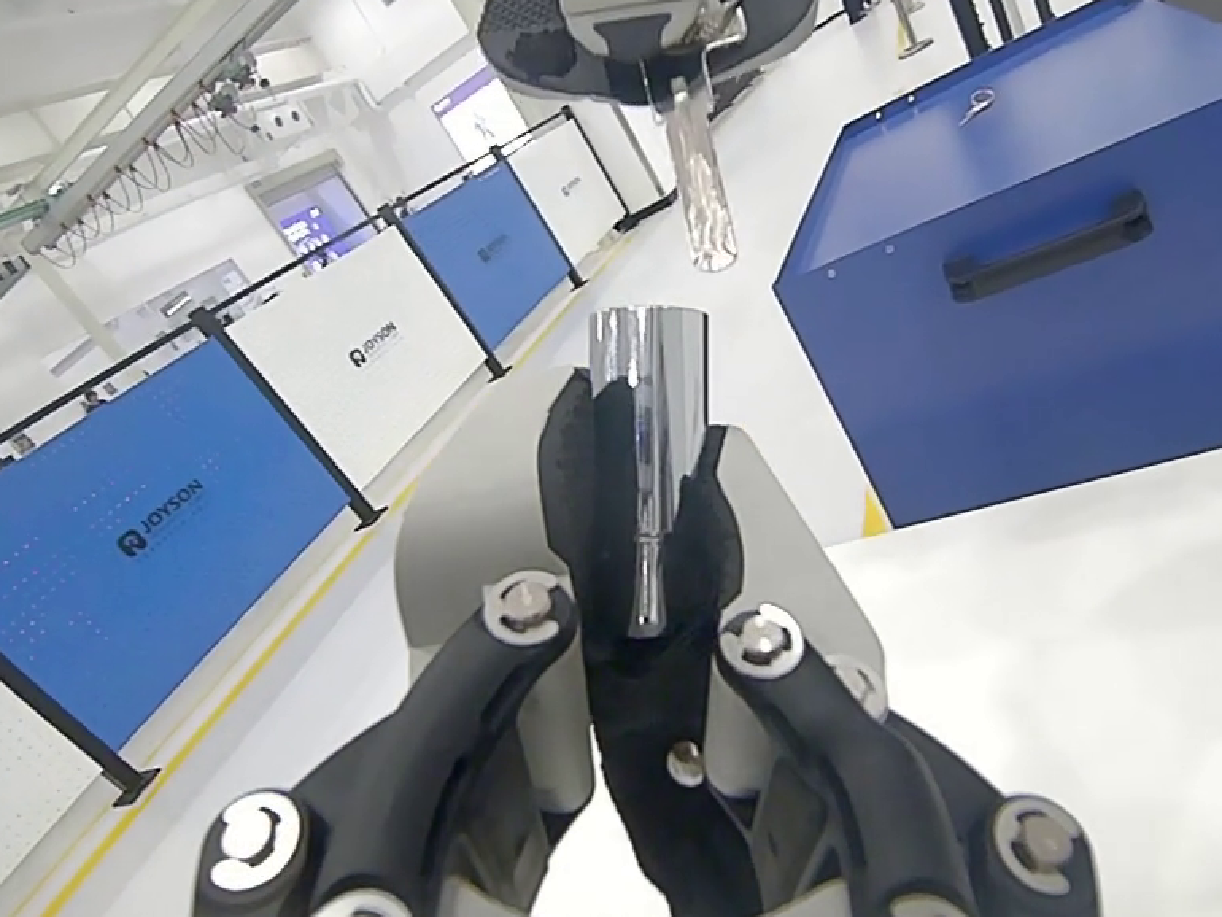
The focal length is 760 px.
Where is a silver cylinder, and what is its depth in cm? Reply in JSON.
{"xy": [644, 348], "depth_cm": 12.0}
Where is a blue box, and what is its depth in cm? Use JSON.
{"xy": [1132, 261], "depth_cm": 54.8}
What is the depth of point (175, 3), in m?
5.565
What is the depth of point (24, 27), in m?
4.905
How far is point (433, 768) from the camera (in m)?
0.075
